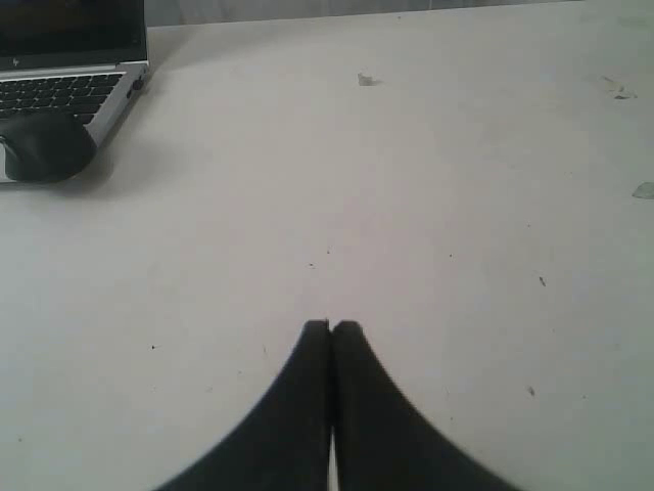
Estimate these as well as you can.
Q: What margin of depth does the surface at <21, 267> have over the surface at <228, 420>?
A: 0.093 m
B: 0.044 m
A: A
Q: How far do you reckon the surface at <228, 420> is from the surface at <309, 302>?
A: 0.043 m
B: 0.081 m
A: B
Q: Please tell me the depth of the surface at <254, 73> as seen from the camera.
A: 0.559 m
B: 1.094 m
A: A
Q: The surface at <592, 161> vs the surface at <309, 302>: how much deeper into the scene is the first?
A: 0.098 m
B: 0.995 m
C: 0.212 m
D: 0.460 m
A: A
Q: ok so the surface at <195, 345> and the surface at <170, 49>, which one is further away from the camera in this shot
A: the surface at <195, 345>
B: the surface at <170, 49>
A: B
